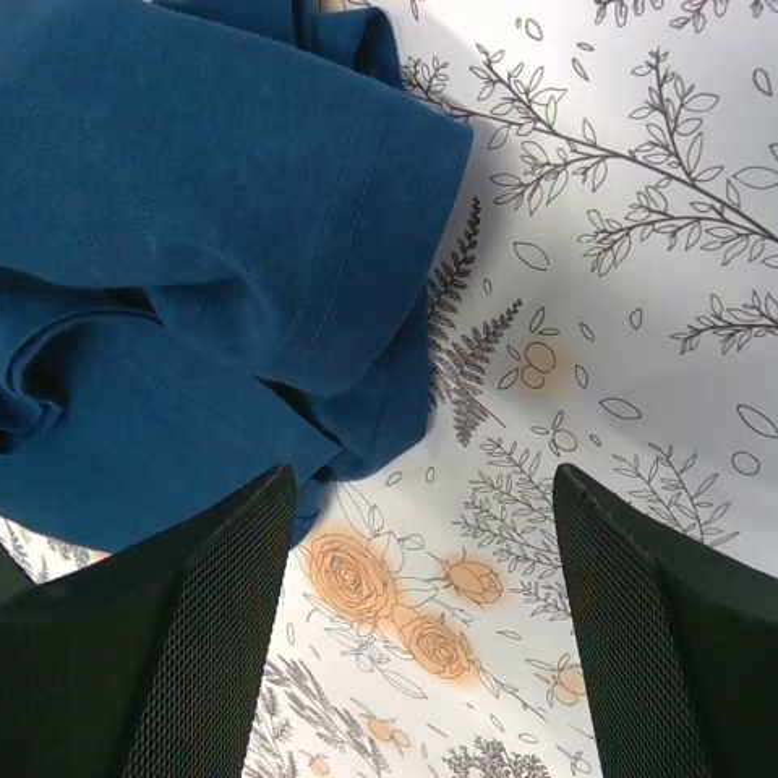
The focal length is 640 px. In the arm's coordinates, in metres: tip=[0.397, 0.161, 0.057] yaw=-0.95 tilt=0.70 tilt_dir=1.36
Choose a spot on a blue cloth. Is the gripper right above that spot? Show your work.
Blue cloth: pixel (221, 162)
Going straight down, the gripper lands at: (498, 416)
Gap right in the image ≈ -0.036 m
Gap up in the image ≈ 0.070 m
Image right, in the arm's axes = (cos(yaw), sin(yaw)) = (cos(-0.95), sin(-0.95)) = (0.582, -0.813)
Image up, in the arm's axes = (-sin(yaw), cos(yaw)) = (0.813, 0.582)
Move = gap right × image right + gap up × image up = -0.036 × (0.582, -0.813) + 0.070 × (0.813, 0.582) = (0.036, 0.070) m
Target = tip + move = (0.397, 0.161) + (0.036, 0.070) = (0.433, 0.231) m
Length of the move = √(0.036² + 0.070²) = 0.079 m
Lined up (within 0.02 m)? 0.079 ≥ 0.02, so no
